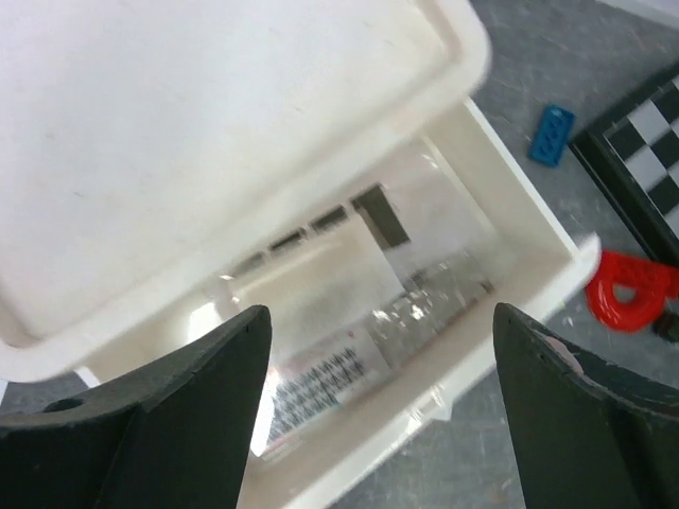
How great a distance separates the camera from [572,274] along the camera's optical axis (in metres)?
0.24

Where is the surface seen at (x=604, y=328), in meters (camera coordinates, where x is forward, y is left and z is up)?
(0.468, -0.287, -0.080)

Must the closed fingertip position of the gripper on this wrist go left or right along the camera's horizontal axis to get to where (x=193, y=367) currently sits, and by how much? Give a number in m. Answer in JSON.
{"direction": "left", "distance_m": 0.042}

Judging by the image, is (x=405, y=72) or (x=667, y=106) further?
(x=667, y=106)

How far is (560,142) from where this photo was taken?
47.4cm

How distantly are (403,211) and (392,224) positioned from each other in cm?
1.2

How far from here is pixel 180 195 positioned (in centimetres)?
22.0

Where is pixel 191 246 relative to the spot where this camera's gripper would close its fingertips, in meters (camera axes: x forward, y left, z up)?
(0.069, 0.080, 0.023)

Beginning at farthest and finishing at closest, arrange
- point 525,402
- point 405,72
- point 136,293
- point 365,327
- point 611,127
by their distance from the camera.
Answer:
1. point 611,127
2. point 365,327
3. point 405,72
4. point 136,293
5. point 525,402

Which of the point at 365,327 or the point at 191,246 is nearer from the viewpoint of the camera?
the point at 191,246

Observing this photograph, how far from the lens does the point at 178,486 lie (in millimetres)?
84

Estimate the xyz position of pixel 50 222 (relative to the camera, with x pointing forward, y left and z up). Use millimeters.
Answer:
(216, 128, 14)

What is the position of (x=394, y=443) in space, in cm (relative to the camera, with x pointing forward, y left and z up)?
(23.5, -2.9, -9.8)

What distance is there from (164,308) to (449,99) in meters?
0.17

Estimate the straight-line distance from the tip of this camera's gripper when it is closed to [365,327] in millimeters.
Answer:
145

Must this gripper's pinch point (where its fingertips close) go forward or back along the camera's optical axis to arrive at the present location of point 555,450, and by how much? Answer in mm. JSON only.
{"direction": "back", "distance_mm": 58}

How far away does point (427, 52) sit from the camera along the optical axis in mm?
230

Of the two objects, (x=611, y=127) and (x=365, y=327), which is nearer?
(x=365, y=327)

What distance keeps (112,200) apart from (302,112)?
3.78 inches

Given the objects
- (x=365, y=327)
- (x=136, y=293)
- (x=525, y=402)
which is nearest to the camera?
(x=525, y=402)

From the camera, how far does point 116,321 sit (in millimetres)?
207

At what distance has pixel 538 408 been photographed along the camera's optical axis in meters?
0.10

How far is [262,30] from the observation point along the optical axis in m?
0.23

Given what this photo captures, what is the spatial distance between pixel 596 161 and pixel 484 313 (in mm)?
296

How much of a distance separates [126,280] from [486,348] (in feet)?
0.59

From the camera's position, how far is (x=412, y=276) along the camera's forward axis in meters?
0.29

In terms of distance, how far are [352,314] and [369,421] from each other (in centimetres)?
6.1
